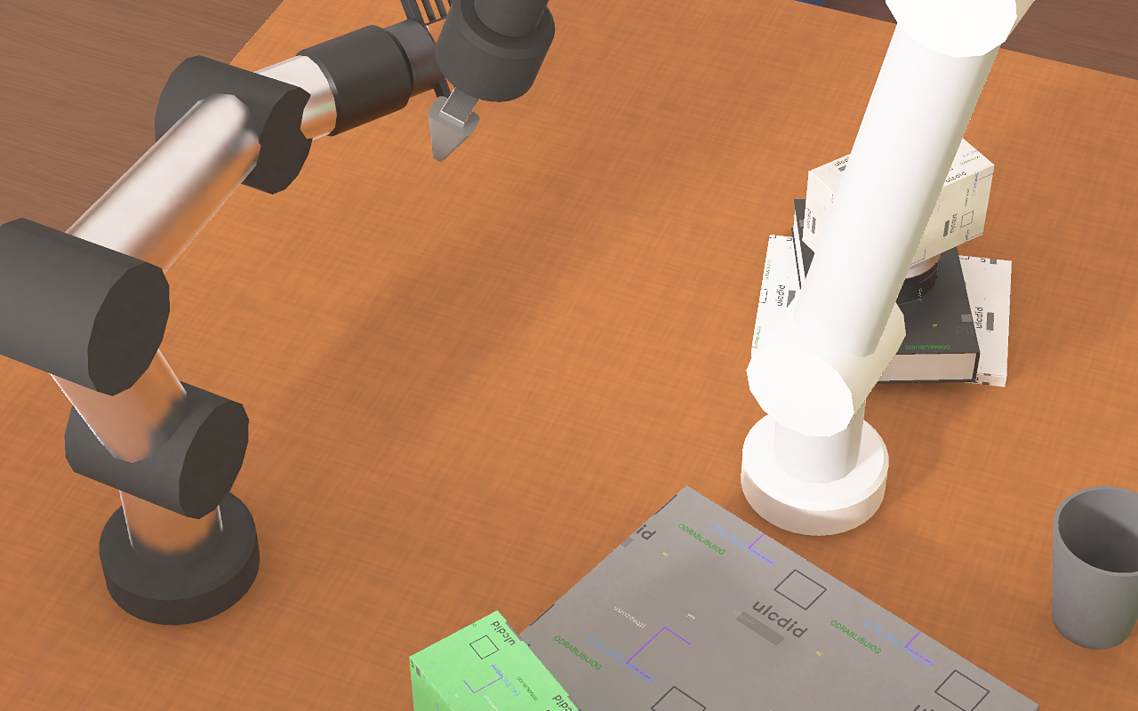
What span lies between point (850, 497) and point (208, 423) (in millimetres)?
457

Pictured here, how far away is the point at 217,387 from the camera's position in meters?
1.70

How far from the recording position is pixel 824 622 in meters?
1.46

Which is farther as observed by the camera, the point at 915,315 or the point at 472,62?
the point at 915,315

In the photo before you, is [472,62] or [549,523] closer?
[472,62]

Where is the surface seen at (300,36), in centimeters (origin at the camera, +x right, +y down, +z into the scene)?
(-24.5, -29.2, 202.4)

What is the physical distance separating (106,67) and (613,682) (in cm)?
179.3

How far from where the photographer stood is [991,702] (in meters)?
1.42

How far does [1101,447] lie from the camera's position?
165.2 cm

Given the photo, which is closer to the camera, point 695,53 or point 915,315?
point 915,315

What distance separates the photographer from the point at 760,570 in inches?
58.87

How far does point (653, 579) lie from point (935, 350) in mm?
320

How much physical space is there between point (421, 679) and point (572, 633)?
0.17 metres

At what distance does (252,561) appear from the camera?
154.8 centimetres

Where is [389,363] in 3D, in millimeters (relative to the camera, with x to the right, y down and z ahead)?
(-139, 6, 1720)

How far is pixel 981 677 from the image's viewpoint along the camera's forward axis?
1.43 m

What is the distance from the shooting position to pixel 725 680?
1429 mm
